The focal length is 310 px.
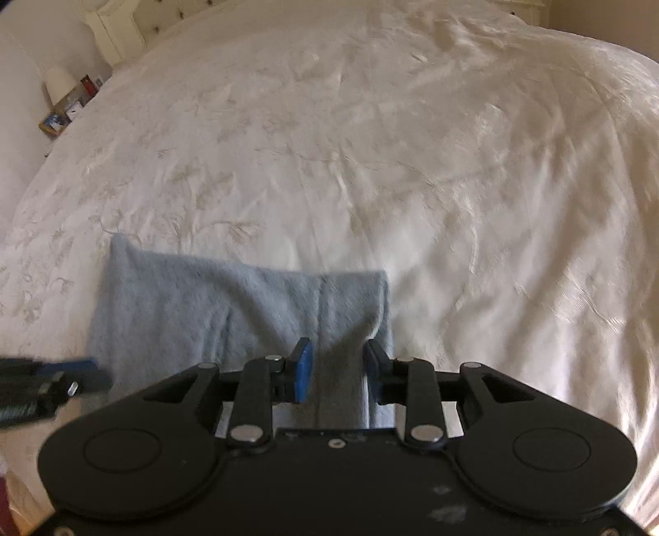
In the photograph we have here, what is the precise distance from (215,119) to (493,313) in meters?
0.503

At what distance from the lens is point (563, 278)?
0.206 m

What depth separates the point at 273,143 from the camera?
14.32 inches

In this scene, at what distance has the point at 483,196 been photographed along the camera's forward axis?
260 millimetres

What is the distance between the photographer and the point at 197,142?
1.374 ft

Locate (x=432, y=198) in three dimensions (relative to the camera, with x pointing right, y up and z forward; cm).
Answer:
(9.3, 7.3, 27.4)

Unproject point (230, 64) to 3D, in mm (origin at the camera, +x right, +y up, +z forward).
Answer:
(-253, 508, 573)

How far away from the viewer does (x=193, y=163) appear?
387mm

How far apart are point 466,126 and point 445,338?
253 mm

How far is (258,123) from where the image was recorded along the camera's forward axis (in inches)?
15.82

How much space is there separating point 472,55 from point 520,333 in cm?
48.0

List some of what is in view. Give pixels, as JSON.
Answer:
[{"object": "sweatpants", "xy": [243, 313]}]

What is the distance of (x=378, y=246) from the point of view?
0.870 ft

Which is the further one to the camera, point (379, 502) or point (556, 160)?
point (556, 160)

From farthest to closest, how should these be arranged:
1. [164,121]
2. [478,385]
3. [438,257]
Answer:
1. [164,121]
2. [438,257]
3. [478,385]

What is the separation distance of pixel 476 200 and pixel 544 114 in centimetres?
19.5

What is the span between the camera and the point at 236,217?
312 millimetres

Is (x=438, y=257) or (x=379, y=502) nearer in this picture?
(x=379, y=502)
